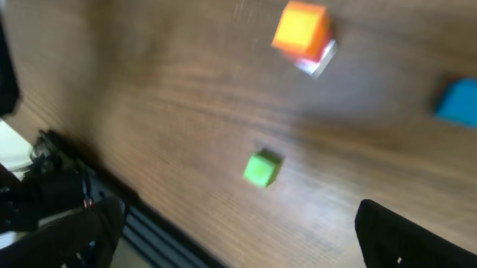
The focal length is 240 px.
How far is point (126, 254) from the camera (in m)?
0.367
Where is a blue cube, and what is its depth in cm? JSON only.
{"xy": [458, 103], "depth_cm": 16.7}
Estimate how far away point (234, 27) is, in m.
0.273
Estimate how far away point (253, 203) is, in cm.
27.1
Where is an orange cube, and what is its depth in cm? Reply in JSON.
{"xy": [299, 27], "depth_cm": 17.3}
